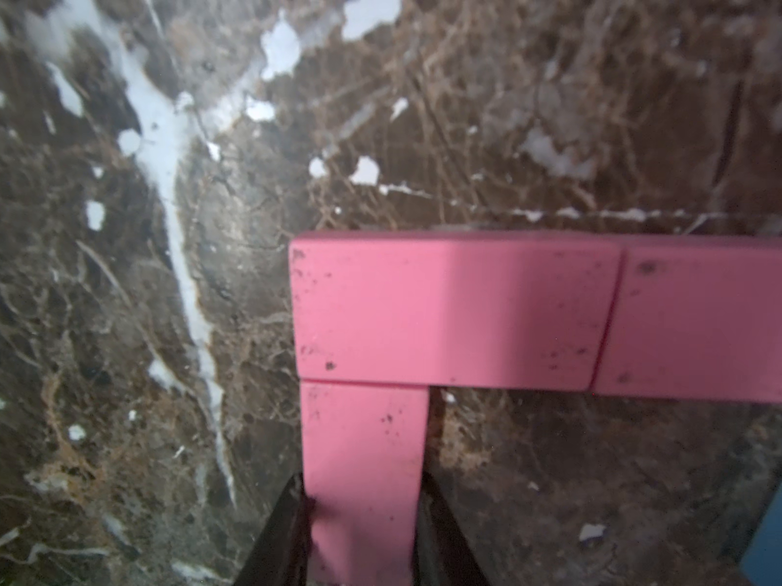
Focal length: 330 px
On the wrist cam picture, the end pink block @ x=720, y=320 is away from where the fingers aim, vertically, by six centimetres up.
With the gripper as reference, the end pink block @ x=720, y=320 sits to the right.
